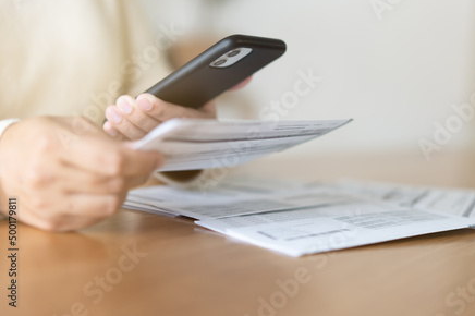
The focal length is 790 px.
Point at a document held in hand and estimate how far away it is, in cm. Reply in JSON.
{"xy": [228, 141], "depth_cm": 64.9}
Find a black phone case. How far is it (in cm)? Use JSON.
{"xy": [216, 79], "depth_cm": 72.4}
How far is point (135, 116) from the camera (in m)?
0.710
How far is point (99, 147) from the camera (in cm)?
58.1
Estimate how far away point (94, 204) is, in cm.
60.4
